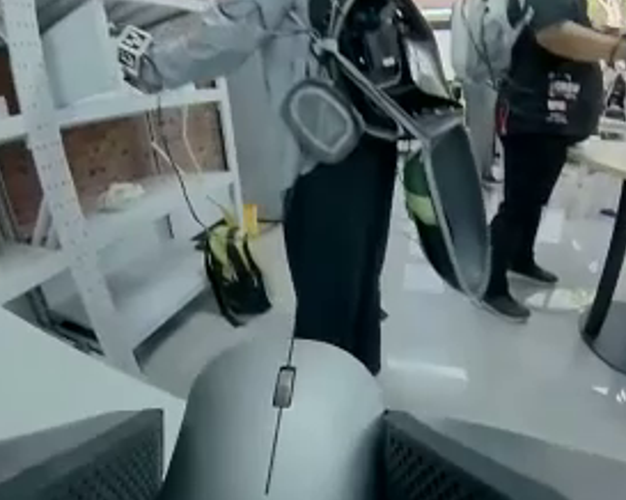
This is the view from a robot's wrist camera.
Q1. Distance of pixel x=124, y=136 from camera < 1000 millimetres? True or false?
A1. False

Q2. Using depth, how far is pixel x=131, y=131 from pixel x=404, y=37? [mm] A rough figure will do.
A2. 1719 millimetres

Q3. What's the depth of pixel x=85, y=287 in this frame? [mm] A rough figure will do.
A3. 1022 millimetres

Q4. Find the distance between pixel x=368, y=72 and pixel x=544, y=397. [mm] A rough figure will do.
A4. 1210 millimetres

Q5. Find which of pixel x=131, y=131 and pixel x=186, y=3 lies farther from the camera.
A5. Pixel x=131, y=131

